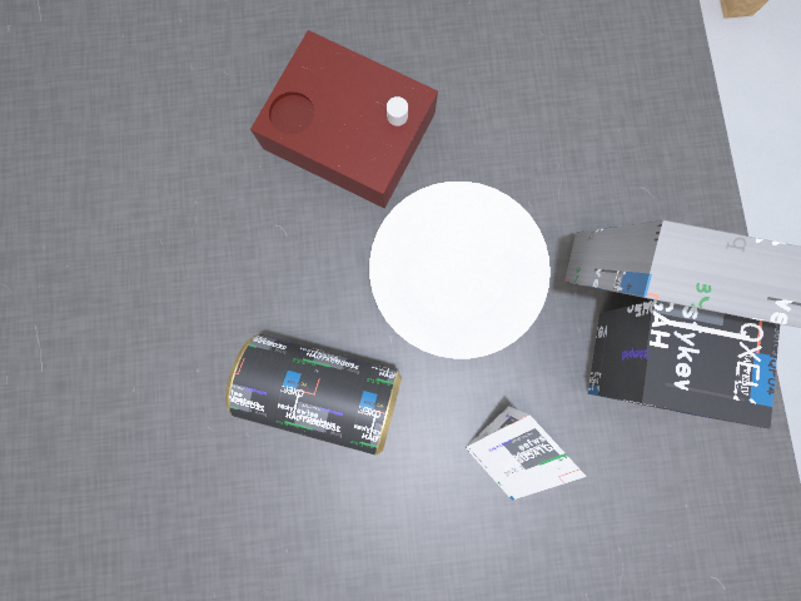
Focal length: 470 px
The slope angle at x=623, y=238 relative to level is 90°.
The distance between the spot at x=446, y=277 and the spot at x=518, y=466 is 16.4 centimetres.
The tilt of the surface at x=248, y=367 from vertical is 75°.
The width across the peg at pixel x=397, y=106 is 1.8 centimetres.
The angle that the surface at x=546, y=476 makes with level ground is 52°.
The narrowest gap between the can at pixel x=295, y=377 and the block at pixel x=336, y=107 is 13.6 centimetres.
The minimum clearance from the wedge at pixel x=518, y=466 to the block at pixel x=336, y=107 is 20.4 centimetres.
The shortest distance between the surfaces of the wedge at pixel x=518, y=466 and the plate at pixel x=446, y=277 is 4.7 centimetres.
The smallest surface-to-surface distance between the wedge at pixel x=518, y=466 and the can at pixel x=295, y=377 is 6.7 centimetres.
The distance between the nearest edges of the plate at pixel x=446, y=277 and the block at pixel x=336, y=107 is 1.0 centimetres.
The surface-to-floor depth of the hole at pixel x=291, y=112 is 0.5 centimetres.
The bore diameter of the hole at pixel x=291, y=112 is 3.8 centimetres.
